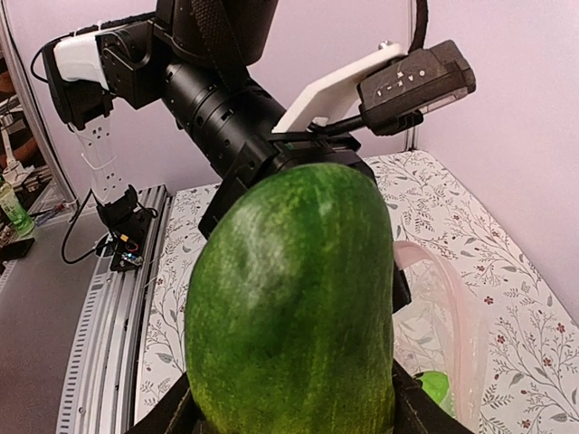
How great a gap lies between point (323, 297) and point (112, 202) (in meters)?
0.576

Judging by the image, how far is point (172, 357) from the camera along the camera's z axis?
41.2 centimetres

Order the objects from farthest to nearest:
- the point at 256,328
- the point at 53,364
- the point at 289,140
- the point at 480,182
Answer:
the point at 480,182 > the point at 53,364 > the point at 289,140 > the point at 256,328

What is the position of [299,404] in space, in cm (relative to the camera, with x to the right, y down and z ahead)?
(0.2, 4.2, 5.9)

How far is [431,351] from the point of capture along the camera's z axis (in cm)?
37.5

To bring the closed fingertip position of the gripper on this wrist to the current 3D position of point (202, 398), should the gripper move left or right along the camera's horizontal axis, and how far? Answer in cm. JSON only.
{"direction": "left", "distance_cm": 2.3}

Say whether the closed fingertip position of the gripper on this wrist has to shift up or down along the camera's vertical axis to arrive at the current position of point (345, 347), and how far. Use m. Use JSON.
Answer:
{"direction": "up", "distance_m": 0.023}

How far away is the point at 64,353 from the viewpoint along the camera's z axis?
409 mm

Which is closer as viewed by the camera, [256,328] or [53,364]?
[256,328]

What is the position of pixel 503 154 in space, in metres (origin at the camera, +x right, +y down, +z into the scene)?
(0.428, -0.122, 0.510)

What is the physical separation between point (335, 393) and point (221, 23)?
156 mm

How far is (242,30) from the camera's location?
0.451ft

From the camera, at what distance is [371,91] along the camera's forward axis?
0.121 metres

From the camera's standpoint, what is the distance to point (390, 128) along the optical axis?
130 millimetres

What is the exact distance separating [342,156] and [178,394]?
12.8 cm

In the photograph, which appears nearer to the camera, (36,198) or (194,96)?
(194,96)

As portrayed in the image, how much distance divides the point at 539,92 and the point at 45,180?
1612mm

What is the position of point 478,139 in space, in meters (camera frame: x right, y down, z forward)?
(0.412, -0.165, 0.578)

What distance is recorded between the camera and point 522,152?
45.4 centimetres

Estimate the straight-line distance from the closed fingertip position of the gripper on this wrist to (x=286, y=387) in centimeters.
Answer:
3.7

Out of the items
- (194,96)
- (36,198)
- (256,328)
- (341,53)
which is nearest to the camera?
(256,328)

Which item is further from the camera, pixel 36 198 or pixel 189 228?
pixel 36 198

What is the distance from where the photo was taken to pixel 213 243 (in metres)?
0.070

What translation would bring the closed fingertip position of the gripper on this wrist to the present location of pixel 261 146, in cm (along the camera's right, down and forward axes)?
(-1.3, -8.0, 3.0)

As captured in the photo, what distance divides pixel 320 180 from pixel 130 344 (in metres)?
0.504

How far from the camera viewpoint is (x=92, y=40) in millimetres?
201
